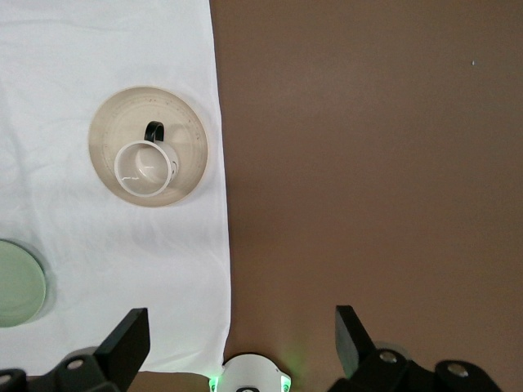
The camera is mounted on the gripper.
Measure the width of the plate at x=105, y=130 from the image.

~22.4 cm

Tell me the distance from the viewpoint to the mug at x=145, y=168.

~61.7 cm

